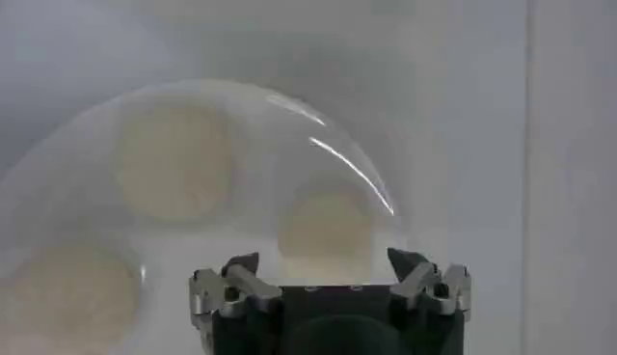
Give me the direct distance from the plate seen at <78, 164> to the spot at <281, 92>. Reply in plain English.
The straight-line distance between the plate seen at <78, 164> and the spot at <281, 92> is 6 in.
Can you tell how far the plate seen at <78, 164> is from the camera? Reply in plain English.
The estimated depth of the plate seen at <78, 164> from the camera is 8 in.
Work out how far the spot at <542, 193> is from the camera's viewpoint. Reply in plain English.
The image puts the spot at <542, 193> at a depth of 13 in.
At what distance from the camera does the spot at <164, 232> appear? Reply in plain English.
By my estimate, the spot at <164, 232> is 9 in from the camera.
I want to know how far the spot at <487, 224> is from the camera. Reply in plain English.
Seen from the camera, the spot at <487, 224> lies at a depth of 13 in.
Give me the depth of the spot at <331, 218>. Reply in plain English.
In this image, the depth of the spot at <331, 218> is roughly 10 in.
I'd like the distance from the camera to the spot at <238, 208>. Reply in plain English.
The spot at <238, 208> sits 10 in from the camera.
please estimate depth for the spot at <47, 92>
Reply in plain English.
The depth of the spot at <47, 92> is 9 in.
